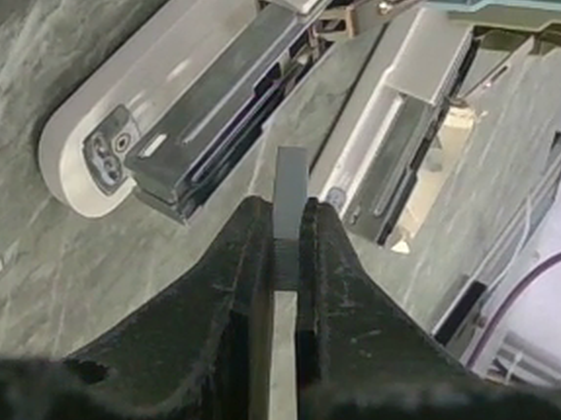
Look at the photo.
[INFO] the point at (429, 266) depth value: 0.515m
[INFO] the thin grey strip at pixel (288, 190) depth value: 0.148m
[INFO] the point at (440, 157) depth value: 0.398m
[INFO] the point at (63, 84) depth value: 0.177m
